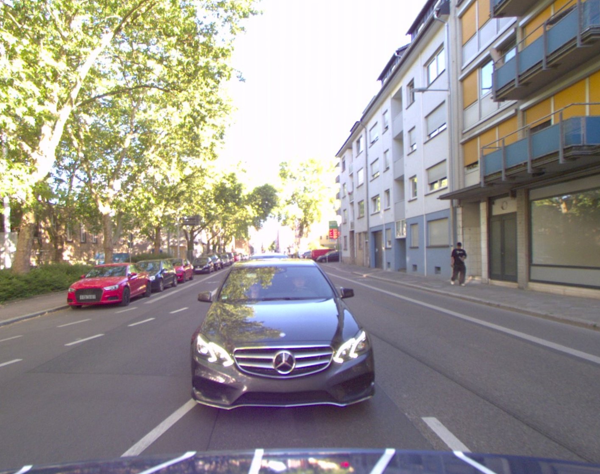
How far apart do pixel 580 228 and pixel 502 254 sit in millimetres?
2401

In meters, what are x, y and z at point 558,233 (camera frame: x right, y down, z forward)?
(8.40, -0.06, 13.80)

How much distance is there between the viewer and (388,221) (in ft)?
93.1

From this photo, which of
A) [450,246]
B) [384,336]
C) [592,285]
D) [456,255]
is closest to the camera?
[384,336]

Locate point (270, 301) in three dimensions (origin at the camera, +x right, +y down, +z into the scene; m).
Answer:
(-0.55, 1.13, 6.66)

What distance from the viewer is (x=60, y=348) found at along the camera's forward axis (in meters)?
6.88

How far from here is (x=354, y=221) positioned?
3954 cm

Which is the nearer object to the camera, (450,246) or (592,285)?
(592,285)

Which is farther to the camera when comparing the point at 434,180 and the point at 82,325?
the point at 434,180

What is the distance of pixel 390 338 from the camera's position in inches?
296

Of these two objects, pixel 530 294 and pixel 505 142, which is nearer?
pixel 505 142

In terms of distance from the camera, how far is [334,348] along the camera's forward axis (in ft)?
11.6

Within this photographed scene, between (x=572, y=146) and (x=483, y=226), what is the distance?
21.3 ft

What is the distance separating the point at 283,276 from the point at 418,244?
18.9 m

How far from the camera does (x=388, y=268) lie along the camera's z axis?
2838 cm

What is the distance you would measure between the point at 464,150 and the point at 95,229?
42.3m

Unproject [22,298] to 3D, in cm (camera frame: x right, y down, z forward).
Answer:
(-990, 218, 1263)

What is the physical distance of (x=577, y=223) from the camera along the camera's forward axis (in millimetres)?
13887

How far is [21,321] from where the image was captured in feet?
31.8

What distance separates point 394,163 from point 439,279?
9.97 metres

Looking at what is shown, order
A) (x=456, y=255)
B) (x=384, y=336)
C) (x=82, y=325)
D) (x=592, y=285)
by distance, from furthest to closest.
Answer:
(x=456, y=255) > (x=592, y=285) > (x=82, y=325) > (x=384, y=336)

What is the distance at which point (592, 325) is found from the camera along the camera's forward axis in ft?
28.2

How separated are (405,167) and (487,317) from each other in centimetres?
1607
